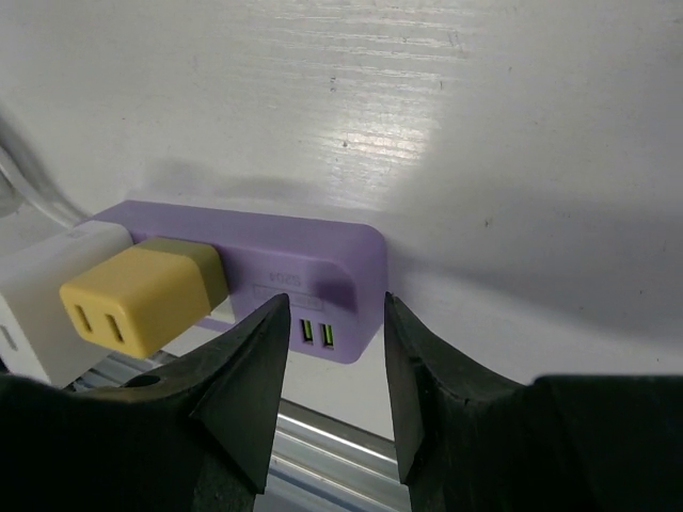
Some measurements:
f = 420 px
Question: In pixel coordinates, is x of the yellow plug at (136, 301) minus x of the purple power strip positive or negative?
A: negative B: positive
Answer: A

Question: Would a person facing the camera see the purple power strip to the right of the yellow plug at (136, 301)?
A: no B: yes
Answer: A

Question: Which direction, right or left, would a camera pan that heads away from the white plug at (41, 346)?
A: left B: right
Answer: B

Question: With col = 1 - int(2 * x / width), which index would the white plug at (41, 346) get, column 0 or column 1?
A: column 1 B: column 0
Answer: A

